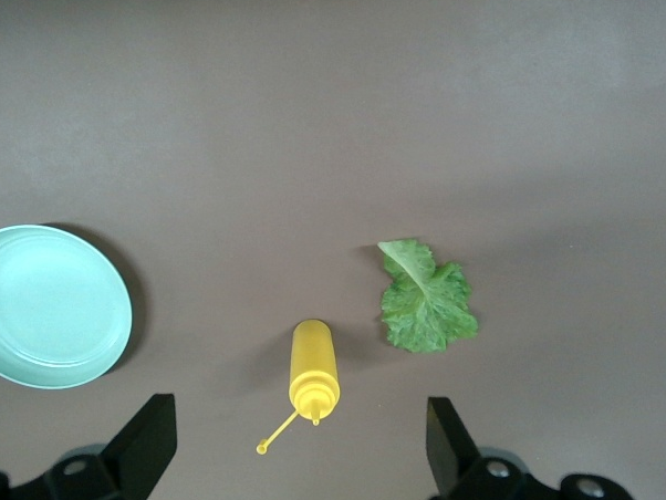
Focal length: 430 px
Check whether the camera can see a yellow squeeze bottle.
yes

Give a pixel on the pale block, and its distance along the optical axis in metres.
I don't see a pale block.

What depth would a depth sensor at the camera report for the ruffled green lettuce leaf? Roughly is fine. Reply in plain English.
Estimated at 0.51 meters.

Locate a mint green plate and estimate the distance from the camera (metres).
column 50, row 308, 0.50 meters

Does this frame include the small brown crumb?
no

